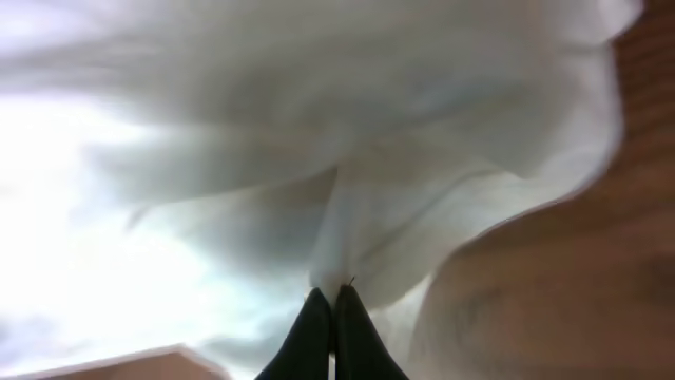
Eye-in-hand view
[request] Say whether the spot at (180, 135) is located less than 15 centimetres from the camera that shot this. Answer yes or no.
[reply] yes
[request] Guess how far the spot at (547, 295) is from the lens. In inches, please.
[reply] Around 4.8 inches.
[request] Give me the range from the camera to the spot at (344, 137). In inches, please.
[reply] Around 4.5 inches.
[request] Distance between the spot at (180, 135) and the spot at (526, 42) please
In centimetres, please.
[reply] It's about 11.0 centimetres.
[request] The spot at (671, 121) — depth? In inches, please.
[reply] About 4.1 inches from the camera.
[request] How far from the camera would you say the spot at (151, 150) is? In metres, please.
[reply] It's about 0.115 metres away.
